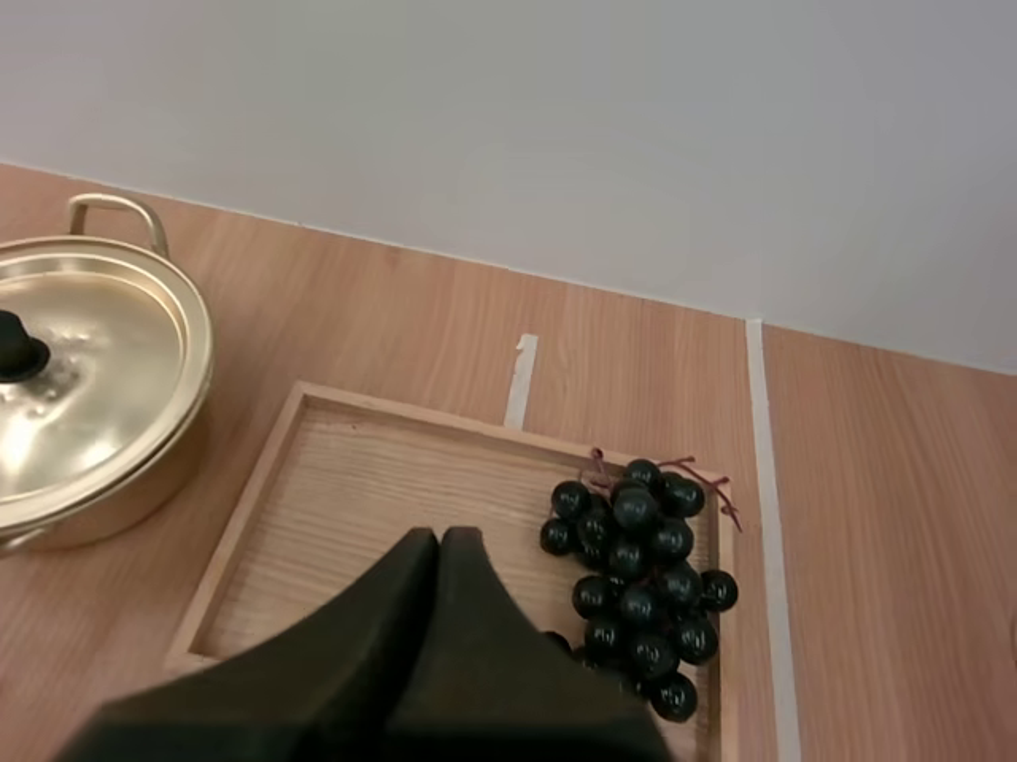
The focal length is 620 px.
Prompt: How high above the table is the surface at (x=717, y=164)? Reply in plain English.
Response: Relative to the table, the height of the surface at (x=717, y=164) is 0.119 m.

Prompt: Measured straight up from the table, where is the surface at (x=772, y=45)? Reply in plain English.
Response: Relative to the table, the height of the surface at (x=772, y=45) is 0.191 m.

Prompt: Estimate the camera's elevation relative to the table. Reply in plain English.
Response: The camera is 0.333 m above the table.

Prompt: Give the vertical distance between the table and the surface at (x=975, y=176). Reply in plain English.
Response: Measured up from the table, the surface at (x=975, y=176) is at 0.145 m.

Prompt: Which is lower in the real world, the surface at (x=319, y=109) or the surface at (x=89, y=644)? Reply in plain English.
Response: Of the surface at (x=319, y=109) and the surface at (x=89, y=644), the surface at (x=89, y=644) is lower.

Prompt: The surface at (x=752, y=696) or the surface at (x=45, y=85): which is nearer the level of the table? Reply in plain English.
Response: Of the surface at (x=752, y=696) and the surface at (x=45, y=85), the surface at (x=752, y=696) is lower.

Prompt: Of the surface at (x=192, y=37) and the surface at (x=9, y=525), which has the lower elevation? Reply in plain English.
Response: The one that's lower is the surface at (x=9, y=525).

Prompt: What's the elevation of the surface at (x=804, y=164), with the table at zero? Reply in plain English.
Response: Measured up from the table, the surface at (x=804, y=164) is at 0.131 m.

